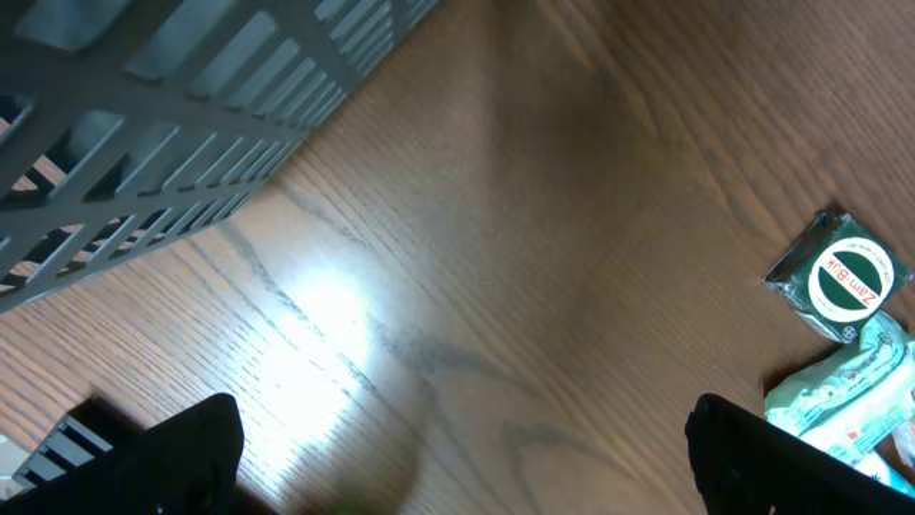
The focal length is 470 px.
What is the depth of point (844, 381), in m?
0.30
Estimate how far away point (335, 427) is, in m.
0.32
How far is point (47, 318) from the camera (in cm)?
30.0
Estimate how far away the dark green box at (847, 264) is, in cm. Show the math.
Real size ≈ 6.5 cm
Endpoints: (801, 315), (873, 237)
Apparent size = √((873 - 801)² + (315 - 237)²) = 106 px
Depth = focal length · real size / apparent size = 470 · 6.5 / 106 = 28.8 cm
